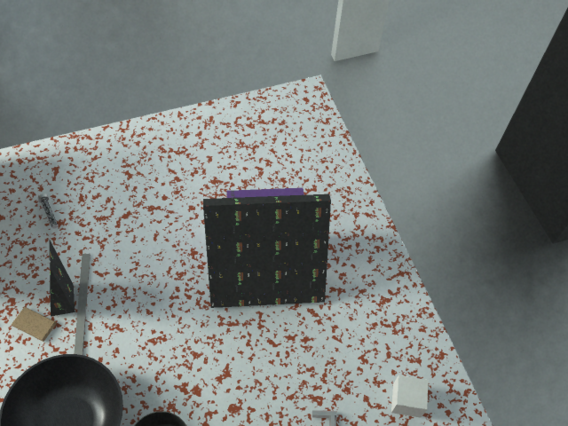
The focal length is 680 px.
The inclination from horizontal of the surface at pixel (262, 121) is 0°.
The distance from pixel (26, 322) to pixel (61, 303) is 0.060 m.
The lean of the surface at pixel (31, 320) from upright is 90°.
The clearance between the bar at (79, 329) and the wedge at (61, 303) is 0.005 m.
